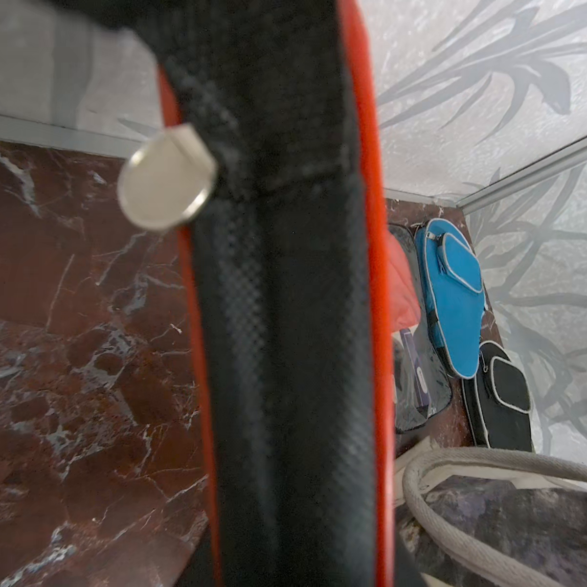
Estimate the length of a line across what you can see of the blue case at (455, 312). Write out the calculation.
True size ≈ 27.8 cm
Opposite edges: (443, 219), (465, 378)
Size in pixels = √((465 - 443)² + (378 - 219)²) = 161 px
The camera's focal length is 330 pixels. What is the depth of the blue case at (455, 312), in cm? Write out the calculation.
Depth = focal length · true size / size in pixels = 330 · 27.8 / 161 = 57.0 cm
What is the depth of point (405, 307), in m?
0.493
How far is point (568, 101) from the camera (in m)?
0.501
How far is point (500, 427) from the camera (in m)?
0.570
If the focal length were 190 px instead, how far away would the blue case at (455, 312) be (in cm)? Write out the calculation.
Depth = focal length · true size / size in pixels = 190 · 27.8 / 161 = 32.8 cm
